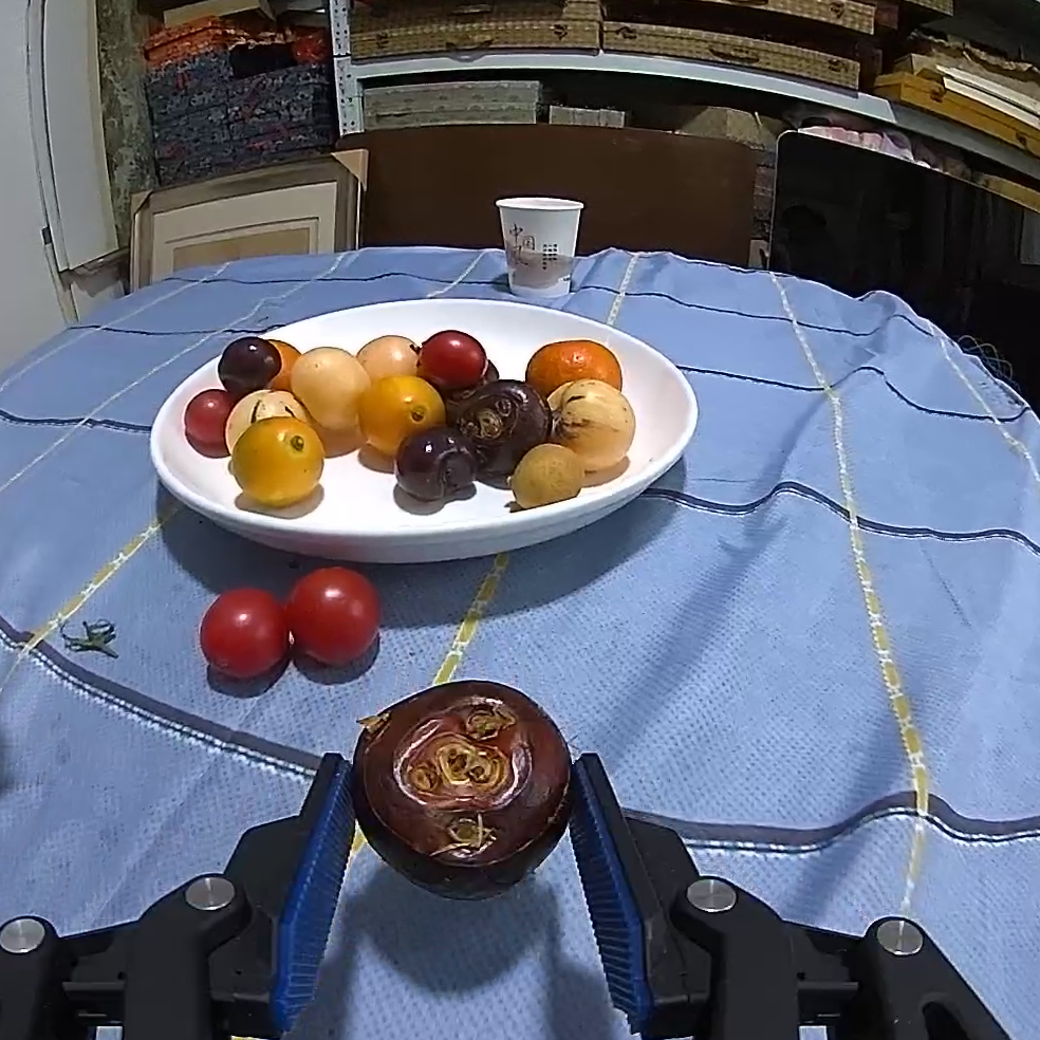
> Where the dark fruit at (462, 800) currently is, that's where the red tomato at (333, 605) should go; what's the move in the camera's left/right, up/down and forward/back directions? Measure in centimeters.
right: 4.0 centimetres / down: 3.4 centimetres / back: 9.2 centimetres
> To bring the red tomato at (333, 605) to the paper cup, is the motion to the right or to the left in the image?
right
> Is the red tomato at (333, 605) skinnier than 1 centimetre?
no
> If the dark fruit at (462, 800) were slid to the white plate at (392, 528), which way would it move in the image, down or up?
up
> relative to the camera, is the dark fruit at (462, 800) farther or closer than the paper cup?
closer
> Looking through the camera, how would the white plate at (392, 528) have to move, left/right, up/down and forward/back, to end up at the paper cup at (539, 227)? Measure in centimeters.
right: 8.4 centimetres / up: 28.7 centimetres / forward: 26.4 centimetres
